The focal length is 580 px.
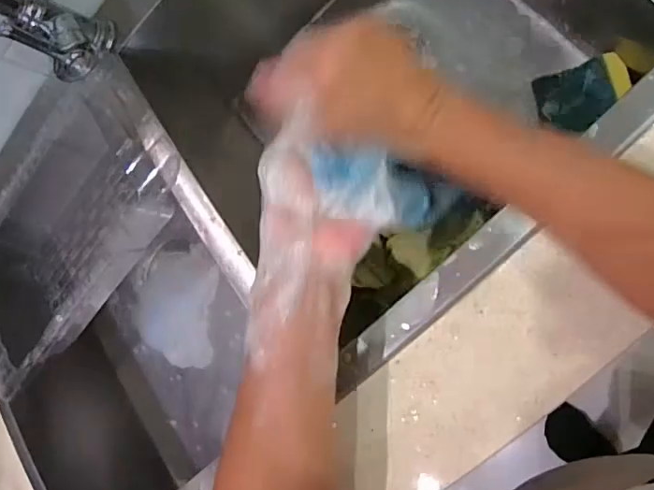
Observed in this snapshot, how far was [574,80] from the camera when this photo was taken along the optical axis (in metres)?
0.490

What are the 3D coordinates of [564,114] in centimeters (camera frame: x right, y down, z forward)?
(22.4, -12.6, 50.5)

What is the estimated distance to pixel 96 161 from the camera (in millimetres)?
649

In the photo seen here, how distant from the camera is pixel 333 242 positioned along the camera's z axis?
356 mm

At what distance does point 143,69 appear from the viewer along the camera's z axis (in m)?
0.835

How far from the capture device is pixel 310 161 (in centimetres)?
35.6

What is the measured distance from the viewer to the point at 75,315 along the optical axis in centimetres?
55.8

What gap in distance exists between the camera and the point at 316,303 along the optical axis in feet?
1.147

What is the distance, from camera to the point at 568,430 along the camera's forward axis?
1131 millimetres

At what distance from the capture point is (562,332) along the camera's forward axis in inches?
13.58

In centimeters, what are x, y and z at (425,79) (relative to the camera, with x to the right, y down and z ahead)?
(5.8, -10.0, 33.4)
